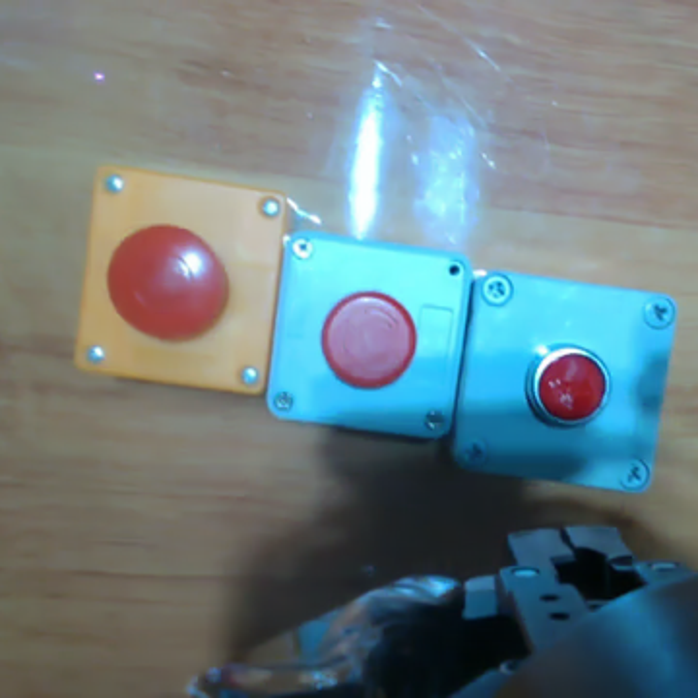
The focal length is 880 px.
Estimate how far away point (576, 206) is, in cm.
40.1
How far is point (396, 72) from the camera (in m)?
0.39
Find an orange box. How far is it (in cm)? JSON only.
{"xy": [229, 214], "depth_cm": 33.2}
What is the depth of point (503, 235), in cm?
40.1
